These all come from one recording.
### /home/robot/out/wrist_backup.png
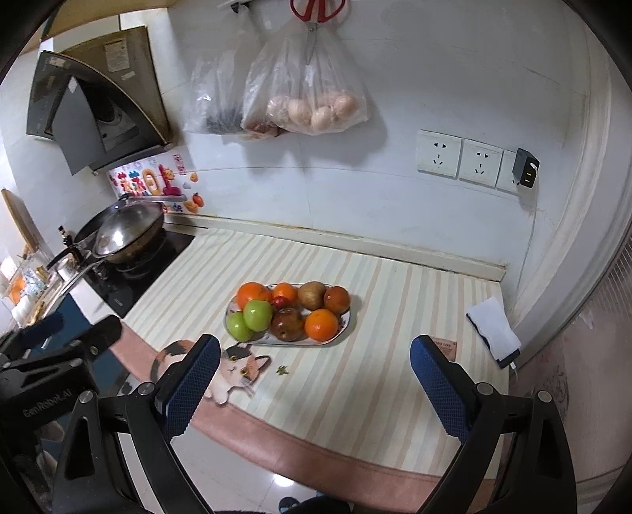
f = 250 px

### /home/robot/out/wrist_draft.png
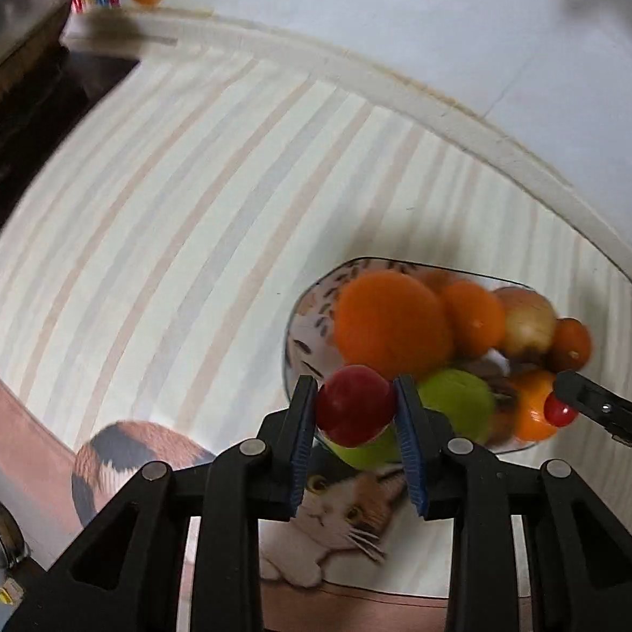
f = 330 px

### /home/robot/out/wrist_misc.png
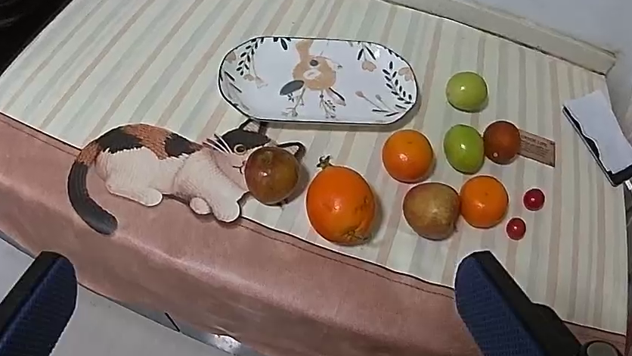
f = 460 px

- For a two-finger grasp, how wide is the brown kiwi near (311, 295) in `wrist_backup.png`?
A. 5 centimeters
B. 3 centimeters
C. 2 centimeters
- A
